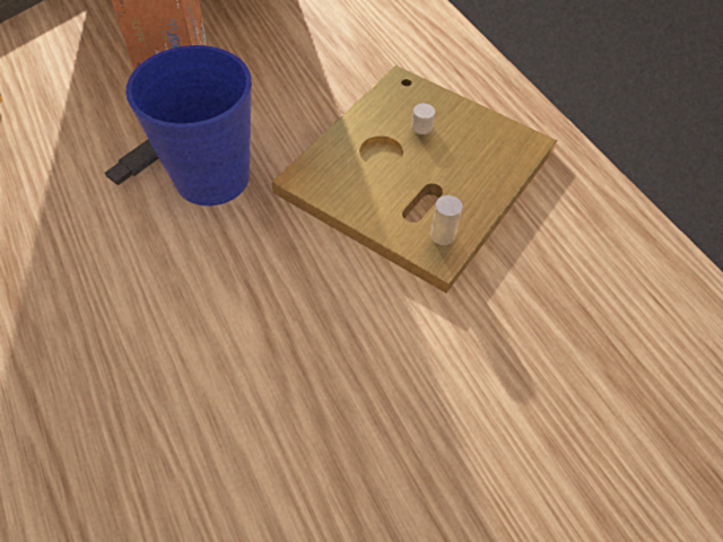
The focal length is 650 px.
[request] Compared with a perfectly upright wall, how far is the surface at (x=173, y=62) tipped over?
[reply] approx. 8 degrees
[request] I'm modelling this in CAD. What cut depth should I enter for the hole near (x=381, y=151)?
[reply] approx. 0.005 m
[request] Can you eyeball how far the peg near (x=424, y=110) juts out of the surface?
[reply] approx. 0.014 m
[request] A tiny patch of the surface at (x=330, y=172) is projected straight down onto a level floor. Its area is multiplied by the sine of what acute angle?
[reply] approx. 90 degrees
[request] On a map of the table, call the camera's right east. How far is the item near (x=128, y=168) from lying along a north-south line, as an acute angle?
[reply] approx. 37 degrees
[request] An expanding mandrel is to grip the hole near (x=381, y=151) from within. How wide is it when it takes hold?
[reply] approx. 0.029 m
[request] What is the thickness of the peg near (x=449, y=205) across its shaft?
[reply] approx. 0.015 m
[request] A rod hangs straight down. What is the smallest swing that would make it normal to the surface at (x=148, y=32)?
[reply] approx. 90 degrees
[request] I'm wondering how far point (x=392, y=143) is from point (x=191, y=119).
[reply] approx. 0.132 m
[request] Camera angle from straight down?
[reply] approx. 34 degrees
